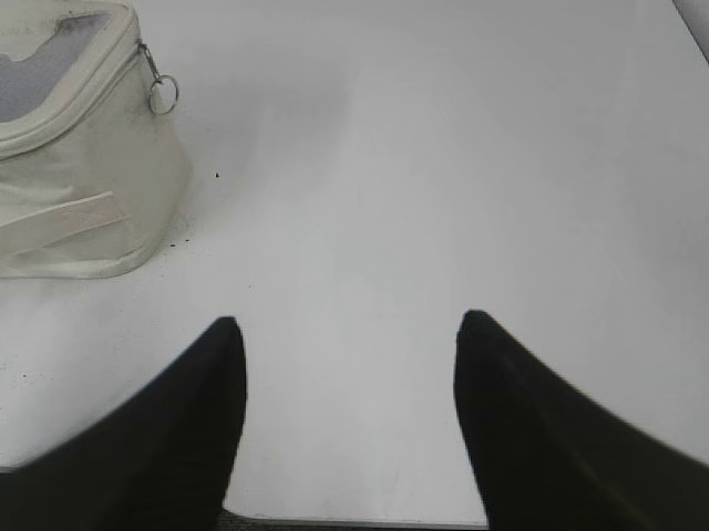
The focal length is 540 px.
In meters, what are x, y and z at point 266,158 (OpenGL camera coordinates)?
(-0.074, 0.071, -0.445)

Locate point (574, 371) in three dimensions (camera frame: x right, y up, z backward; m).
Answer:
(0.128, -0.074, -0.321)

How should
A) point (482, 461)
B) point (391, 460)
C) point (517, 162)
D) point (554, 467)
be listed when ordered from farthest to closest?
1. point (517, 162)
2. point (391, 460)
3. point (482, 461)
4. point (554, 467)

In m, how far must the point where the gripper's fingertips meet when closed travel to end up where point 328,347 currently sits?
0.228

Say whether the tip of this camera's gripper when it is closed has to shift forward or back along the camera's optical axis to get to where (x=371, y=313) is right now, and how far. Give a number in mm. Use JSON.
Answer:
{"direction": "forward", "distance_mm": 234}

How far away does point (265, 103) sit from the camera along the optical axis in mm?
482

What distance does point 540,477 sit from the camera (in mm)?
75

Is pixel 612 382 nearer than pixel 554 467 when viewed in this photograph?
No

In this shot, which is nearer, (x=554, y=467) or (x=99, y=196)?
(x=554, y=467)

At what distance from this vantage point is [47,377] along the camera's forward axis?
35.7 centimetres

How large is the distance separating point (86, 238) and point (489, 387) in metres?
0.322

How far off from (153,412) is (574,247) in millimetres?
337

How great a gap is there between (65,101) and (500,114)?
12.31 inches

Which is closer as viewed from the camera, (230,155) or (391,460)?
(391,460)

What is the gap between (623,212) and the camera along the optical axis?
1.241ft

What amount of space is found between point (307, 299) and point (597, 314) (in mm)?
185

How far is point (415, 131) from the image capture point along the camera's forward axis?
1.453 ft

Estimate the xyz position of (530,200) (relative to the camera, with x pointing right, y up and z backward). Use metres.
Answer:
(0.125, 0.032, -0.393)

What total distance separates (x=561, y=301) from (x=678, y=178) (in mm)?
136

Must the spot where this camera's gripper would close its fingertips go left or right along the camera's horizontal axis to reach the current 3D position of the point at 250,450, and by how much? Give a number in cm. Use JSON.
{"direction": "left", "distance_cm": 6.0}

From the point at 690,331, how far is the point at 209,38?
48.3 cm

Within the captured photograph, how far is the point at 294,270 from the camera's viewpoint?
38.1cm

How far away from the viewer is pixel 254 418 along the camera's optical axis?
1.067 ft

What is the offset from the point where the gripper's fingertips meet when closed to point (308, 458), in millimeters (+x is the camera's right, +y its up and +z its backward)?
(-26, -95, -188)

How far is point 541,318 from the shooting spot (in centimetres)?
34.2

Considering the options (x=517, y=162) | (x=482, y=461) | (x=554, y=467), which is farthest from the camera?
(x=517, y=162)

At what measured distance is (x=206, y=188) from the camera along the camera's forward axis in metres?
0.433
